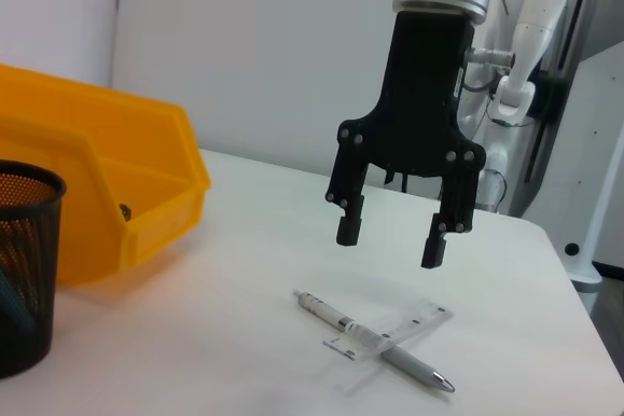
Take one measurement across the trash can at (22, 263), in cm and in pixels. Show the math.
Actual size ≈ 12.3 cm
Edges: (22, 164), (22, 371)
Apparent size = 371 - 164 = 207 px
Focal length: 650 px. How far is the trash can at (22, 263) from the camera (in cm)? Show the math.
Depth = focal length × actual size / apparent size = 650 × 12.3 / 207 = 38.6 cm
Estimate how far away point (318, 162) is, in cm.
91.3
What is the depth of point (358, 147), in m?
0.396
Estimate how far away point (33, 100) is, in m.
0.582
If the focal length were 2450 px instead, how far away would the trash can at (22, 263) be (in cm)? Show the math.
Depth = focal length × actual size / apparent size = 2450 × 12.3 / 207 = 145.6 cm
